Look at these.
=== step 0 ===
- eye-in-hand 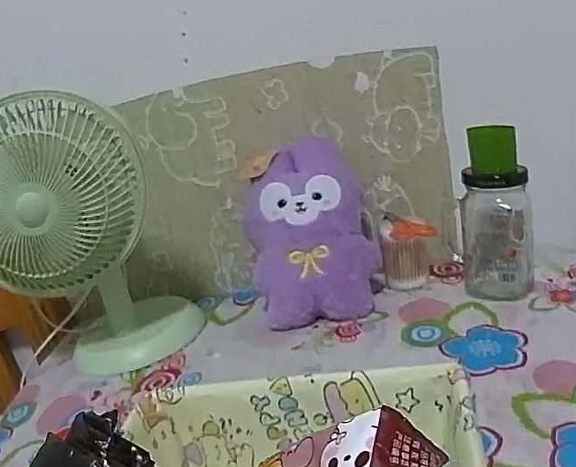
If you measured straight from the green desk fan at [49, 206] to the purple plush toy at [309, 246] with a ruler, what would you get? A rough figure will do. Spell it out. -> Two hundred seventy-eight millimetres.
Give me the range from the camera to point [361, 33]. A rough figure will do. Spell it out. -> Six hundred fifty-one millimetres.
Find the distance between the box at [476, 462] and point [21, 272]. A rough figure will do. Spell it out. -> Four hundred eighty-one millimetres.
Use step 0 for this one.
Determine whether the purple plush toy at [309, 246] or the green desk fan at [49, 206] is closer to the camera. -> The green desk fan.
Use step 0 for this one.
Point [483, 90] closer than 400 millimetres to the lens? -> Nope.
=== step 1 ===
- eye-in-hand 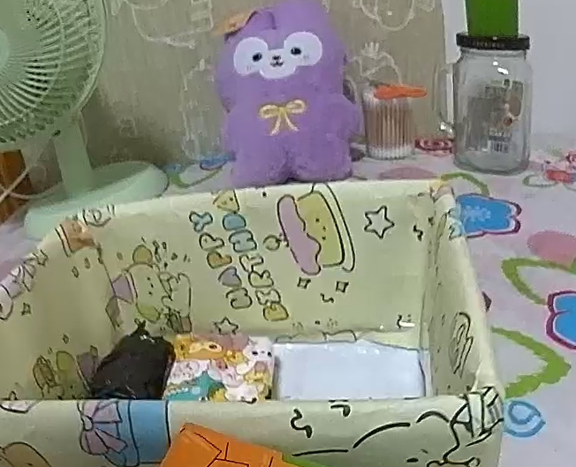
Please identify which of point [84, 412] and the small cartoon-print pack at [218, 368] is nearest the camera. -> Point [84, 412].
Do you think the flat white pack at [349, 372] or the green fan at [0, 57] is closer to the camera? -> The flat white pack.
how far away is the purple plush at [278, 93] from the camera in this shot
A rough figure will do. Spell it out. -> Five hundred forty-three millimetres.
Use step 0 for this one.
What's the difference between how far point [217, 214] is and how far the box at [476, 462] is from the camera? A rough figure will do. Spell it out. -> Five hundred twenty-one millimetres.
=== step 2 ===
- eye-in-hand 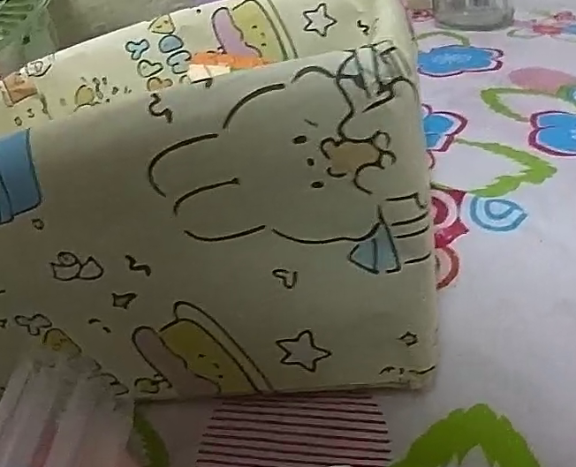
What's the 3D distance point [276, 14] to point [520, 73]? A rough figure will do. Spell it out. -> Two hundred eighteen millimetres.
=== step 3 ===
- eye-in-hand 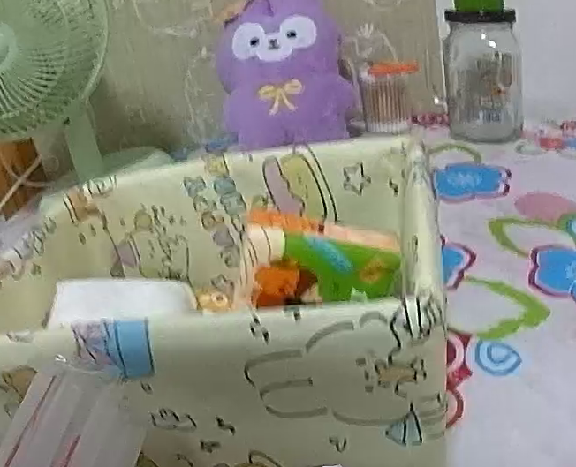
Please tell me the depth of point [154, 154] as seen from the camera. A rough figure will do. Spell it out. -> Six hundred fifty-eight millimetres.
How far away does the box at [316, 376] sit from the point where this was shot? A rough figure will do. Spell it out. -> One hundred fifty-three millimetres.
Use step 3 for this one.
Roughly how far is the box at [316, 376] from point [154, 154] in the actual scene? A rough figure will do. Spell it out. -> Five hundred fifty-two millimetres.
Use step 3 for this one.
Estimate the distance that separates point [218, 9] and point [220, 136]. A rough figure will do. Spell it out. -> One hundred seventy-five millimetres.
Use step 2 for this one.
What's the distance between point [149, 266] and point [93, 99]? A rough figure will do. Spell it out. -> One hundred seventy-one millimetres.
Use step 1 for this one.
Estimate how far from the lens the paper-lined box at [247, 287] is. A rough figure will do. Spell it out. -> Two hundred eighty-two millimetres.
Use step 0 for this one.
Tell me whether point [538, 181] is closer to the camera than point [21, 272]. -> Nope.
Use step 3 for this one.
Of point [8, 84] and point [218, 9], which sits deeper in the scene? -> Point [218, 9].
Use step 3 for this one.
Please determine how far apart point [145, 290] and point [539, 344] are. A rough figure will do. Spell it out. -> Two hundred three millimetres.
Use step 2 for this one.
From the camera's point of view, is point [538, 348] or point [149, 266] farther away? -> Point [538, 348].
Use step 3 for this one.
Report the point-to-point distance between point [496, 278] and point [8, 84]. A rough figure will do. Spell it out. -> Four hundred sixty-eight millimetres.
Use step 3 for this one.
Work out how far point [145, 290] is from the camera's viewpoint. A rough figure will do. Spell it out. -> Two hundred fifty-seven millimetres.
